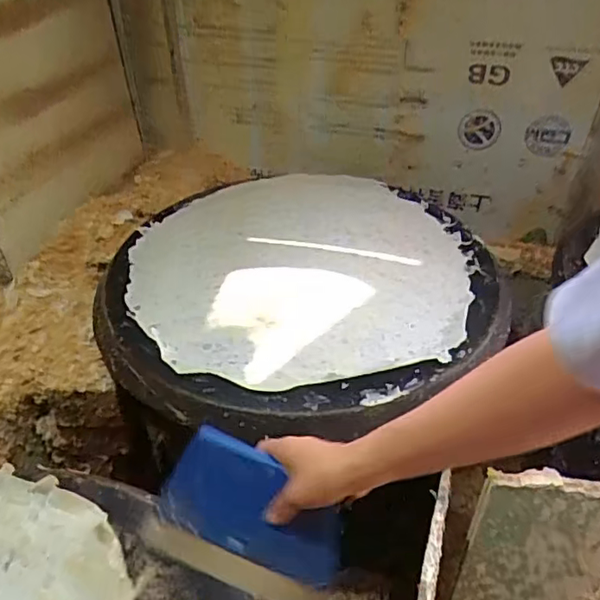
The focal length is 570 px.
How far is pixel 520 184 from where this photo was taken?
49.32 inches

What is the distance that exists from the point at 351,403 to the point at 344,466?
0.220m

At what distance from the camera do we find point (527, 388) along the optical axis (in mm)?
429

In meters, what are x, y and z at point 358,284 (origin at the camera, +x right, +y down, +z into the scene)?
(0.085, -0.022, 0.825)

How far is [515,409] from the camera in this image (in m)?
0.430

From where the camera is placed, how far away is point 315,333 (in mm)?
754

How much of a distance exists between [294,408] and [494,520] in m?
0.316

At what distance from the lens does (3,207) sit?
0.952 m

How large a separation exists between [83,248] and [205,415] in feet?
1.760

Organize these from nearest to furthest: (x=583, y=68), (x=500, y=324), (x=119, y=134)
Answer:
(x=500, y=324), (x=583, y=68), (x=119, y=134)

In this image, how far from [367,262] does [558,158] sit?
597mm

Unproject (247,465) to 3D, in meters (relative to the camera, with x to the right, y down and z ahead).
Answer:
(-0.048, 0.153, 0.525)

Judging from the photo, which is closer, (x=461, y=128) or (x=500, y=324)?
(x=500, y=324)

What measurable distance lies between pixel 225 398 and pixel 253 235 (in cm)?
32.2

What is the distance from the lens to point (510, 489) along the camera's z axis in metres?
0.711

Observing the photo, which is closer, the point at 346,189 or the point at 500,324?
the point at 500,324

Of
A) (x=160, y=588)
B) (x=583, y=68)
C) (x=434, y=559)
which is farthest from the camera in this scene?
(x=583, y=68)

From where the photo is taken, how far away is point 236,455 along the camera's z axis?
1.723 ft

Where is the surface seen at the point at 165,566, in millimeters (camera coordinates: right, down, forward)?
(-126, 250, 534)

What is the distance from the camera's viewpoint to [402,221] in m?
0.952

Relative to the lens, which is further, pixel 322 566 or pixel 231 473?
pixel 322 566

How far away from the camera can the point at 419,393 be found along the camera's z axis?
2.282 feet

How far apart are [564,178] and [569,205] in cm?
7.7
